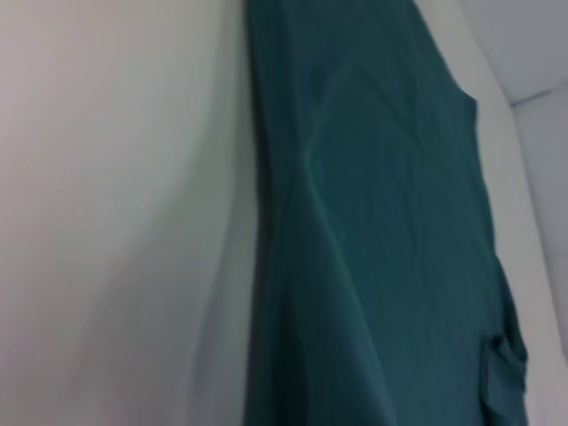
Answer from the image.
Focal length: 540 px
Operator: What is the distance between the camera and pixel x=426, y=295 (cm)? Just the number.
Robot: 44
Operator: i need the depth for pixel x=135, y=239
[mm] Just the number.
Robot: 205
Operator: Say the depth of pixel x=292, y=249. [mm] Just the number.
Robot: 278
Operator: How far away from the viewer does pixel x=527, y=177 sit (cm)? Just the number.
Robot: 112
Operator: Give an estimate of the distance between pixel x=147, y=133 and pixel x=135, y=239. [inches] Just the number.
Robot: 2
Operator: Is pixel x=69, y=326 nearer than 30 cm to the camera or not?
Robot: yes
